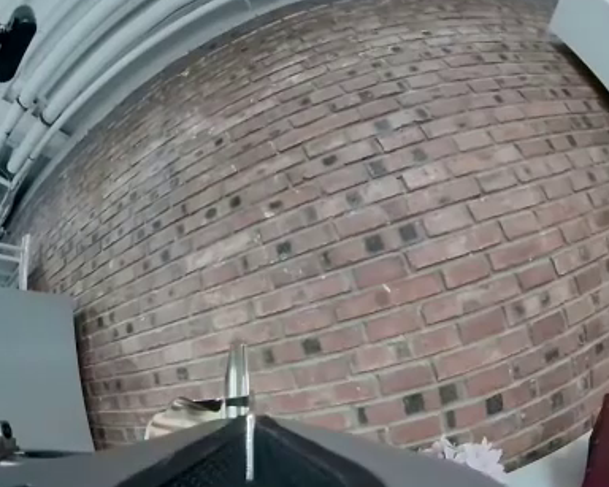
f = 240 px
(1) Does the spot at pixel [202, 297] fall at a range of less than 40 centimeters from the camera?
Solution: no
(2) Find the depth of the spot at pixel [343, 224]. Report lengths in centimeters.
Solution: Close to 57.3 centimeters.
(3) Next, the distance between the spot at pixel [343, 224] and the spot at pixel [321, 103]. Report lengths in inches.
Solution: About 15.4 inches.
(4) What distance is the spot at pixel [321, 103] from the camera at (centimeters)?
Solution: That's 70.2 centimeters.
